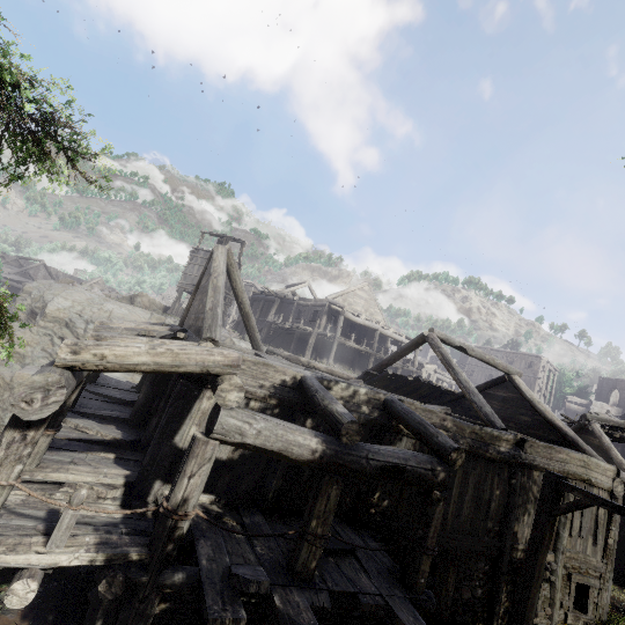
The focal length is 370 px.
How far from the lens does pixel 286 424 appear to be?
19.4ft

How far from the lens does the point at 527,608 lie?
8.09m

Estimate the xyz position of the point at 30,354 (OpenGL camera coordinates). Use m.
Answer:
(-17.74, -2.68, -22.17)

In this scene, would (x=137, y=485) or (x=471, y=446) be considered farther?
(x=471, y=446)

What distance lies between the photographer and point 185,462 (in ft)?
17.1

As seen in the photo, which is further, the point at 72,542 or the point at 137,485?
the point at 137,485

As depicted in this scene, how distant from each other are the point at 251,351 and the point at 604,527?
12832mm

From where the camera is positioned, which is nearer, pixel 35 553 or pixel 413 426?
pixel 35 553

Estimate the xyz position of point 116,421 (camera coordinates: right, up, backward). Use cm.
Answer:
(-583, -325, -1056)

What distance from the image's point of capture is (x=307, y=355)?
92.3 feet

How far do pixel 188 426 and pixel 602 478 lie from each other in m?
13.2

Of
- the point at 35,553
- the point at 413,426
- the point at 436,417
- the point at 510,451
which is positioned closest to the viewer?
the point at 35,553

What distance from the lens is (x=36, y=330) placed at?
23.1 meters

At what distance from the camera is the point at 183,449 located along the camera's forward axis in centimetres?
718

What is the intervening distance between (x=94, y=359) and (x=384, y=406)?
21.2 feet

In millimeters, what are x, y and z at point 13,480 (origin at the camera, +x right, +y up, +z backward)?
(-3801, -2139, -4421)

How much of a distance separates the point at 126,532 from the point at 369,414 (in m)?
5.47

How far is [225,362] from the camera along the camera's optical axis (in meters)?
5.66

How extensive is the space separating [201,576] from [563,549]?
11541 mm

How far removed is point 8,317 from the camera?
4.69 meters

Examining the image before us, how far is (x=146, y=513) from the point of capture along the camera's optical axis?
21.2ft

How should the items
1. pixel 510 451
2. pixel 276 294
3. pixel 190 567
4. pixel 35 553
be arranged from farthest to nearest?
pixel 276 294, pixel 510 451, pixel 190 567, pixel 35 553

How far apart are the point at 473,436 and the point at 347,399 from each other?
13.5ft
